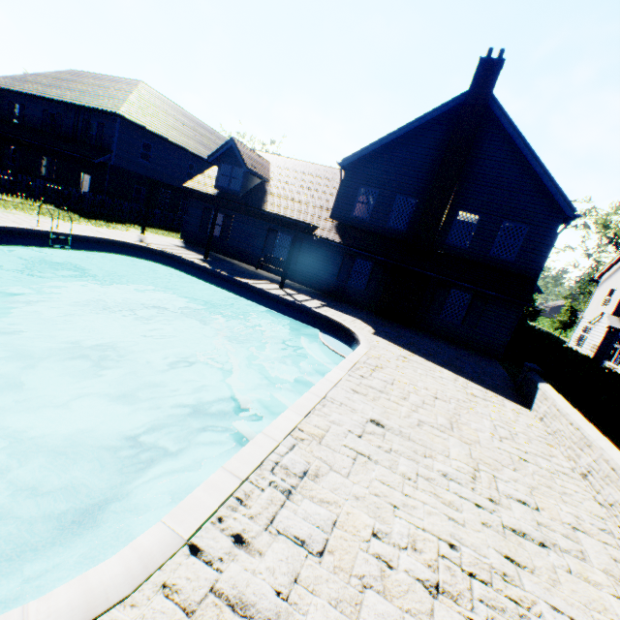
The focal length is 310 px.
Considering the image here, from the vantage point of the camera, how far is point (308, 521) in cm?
314

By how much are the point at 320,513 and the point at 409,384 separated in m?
5.17

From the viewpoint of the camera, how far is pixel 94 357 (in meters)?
9.21

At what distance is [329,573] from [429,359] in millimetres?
8975

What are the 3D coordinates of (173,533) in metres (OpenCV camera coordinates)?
(-1.14, 1.87, 2.59)

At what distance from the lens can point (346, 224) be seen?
16.8 m

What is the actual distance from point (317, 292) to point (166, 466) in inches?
490

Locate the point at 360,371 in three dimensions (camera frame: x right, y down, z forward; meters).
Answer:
(1.25, 1.52, 7.65)

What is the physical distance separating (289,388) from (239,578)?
7026mm

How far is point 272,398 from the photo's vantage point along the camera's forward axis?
29.8 feet

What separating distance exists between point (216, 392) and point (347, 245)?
9.92 m

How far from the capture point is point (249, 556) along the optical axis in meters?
2.64

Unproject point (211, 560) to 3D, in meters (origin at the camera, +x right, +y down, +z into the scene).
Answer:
(-0.80, 2.04, 2.52)

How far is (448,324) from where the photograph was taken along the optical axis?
15414mm

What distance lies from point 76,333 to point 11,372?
279cm

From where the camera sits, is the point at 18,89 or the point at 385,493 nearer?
the point at 385,493

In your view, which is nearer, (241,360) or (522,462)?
(522,462)

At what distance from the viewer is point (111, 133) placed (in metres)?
22.7

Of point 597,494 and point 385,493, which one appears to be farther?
point 597,494

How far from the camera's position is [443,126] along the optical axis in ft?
48.2

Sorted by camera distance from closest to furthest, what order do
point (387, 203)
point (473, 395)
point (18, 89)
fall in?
point (473, 395) → point (387, 203) → point (18, 89)

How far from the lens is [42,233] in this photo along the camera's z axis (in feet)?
38.3

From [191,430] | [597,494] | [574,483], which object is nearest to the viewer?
[597,494]
